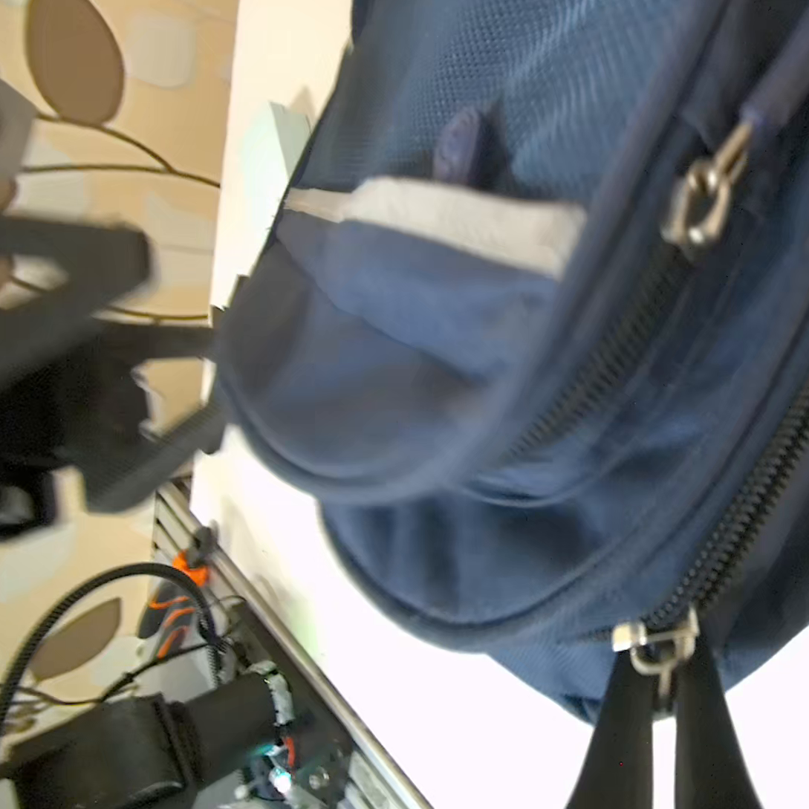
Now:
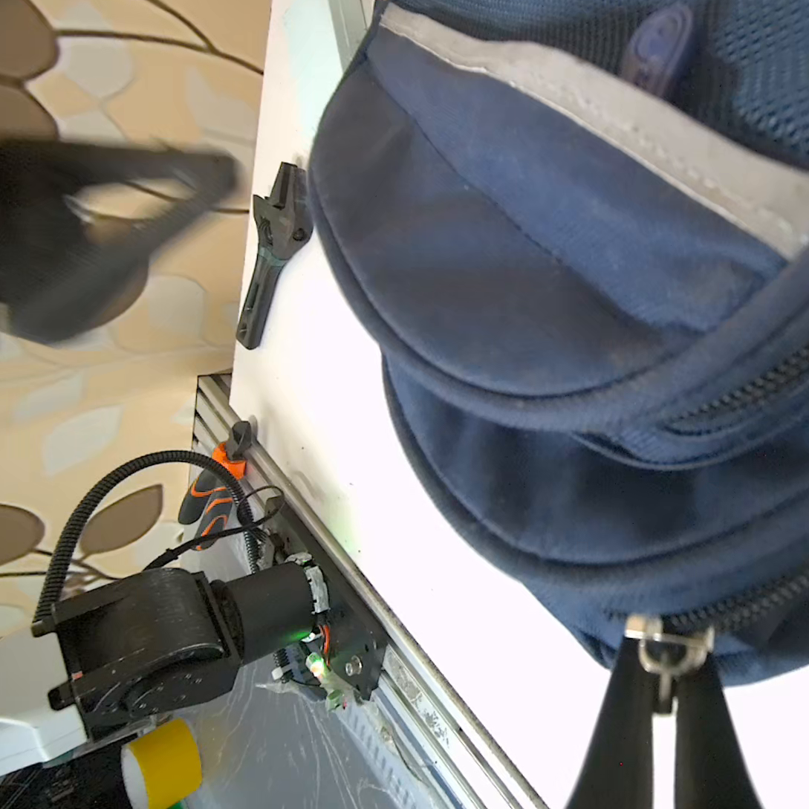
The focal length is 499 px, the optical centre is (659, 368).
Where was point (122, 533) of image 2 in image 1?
[78, 653]
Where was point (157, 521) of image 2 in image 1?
[115, 635]
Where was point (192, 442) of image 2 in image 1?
[152, 551]
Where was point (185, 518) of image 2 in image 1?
[144, 631]
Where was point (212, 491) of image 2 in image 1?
[172, 601]
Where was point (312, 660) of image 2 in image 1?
[276, 775]
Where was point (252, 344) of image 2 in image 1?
[212, 449]
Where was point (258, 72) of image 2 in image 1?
[215, 185]
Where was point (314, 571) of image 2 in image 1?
[277, 680]
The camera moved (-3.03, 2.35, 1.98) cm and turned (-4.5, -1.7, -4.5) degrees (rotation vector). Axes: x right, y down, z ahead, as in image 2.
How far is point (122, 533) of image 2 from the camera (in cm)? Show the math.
Same point in image 1: (78, 653)
Lens distortion: small, but non-square pixels can throw off triangulation
Depth ≈ 59.2 cm
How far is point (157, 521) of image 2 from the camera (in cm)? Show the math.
Same point in image 1: (115, 635)
Lens distortion: small, but non-square pixels can throw off triangulation
Depth ≈ 61.3 cm
